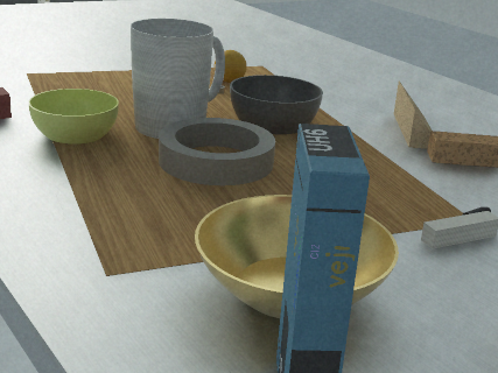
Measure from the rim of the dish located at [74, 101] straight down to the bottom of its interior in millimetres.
25 millimeters
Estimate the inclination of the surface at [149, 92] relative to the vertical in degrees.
3 deg
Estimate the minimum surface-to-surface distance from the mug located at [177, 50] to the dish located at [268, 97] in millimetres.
8 millimeters
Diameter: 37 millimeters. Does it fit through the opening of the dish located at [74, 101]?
yes
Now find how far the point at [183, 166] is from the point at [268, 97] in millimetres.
217 millimeters
